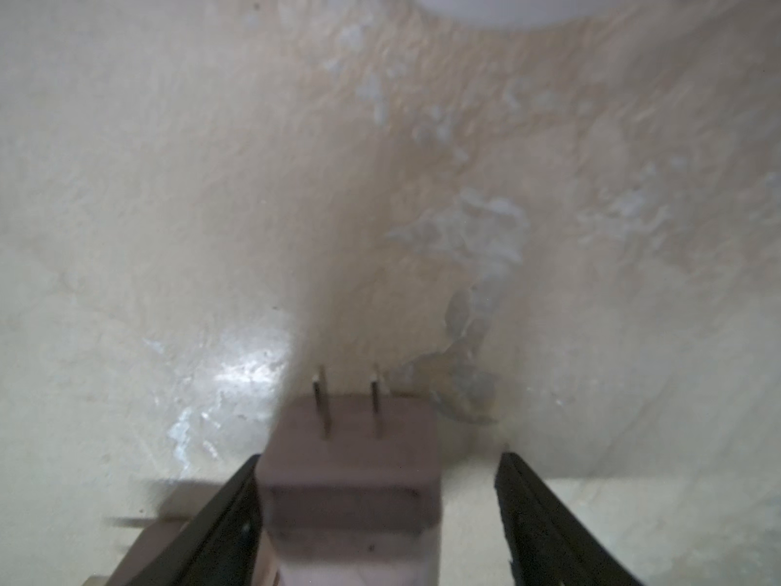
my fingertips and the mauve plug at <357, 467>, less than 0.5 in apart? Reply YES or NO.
NO
